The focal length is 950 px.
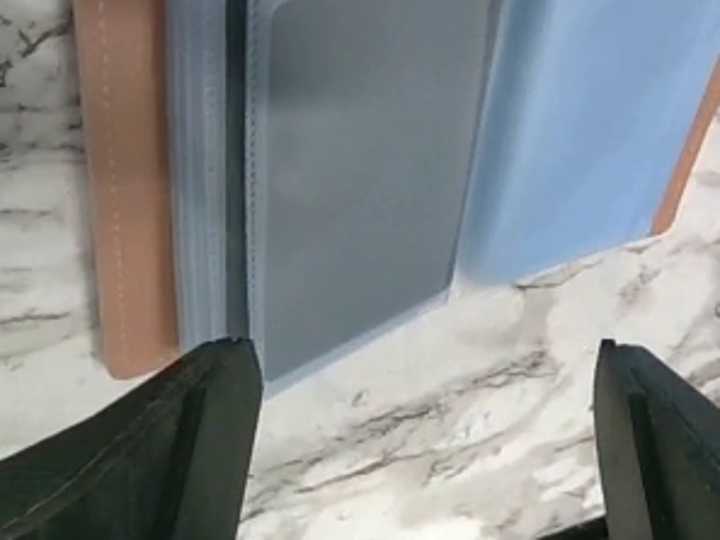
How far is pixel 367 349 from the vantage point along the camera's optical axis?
0.828 ft

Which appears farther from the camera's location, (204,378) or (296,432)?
(296,432)

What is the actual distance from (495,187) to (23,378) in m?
0.108

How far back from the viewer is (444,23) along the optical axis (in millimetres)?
169

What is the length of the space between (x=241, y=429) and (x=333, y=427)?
0.127m

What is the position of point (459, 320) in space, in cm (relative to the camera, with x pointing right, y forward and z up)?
(2.8, 26.3, -1.4)

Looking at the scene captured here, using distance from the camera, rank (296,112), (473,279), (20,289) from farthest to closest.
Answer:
(473,279) → (20,289) → (296,112)

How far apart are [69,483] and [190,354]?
46 millimetres

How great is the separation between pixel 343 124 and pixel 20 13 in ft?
0.179

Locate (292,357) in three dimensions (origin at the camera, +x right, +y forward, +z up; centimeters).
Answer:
(-1.4, 20.1, -1.8)

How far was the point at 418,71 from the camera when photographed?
173 millimetres

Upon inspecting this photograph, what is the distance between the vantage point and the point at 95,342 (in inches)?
8.05

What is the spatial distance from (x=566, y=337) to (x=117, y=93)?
0.587ft

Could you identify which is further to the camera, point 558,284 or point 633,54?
point 558,284

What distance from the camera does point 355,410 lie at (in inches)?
10.52

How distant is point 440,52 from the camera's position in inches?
6.81

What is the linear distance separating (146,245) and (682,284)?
196mm

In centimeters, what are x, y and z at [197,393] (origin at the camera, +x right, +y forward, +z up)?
(-2.0, 12.2, -1.5)

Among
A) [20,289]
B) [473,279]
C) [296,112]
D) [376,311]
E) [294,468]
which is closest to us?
[296,112]

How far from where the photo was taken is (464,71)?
17.9 cm

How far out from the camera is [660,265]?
297 millimetres

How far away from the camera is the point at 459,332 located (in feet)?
0.877
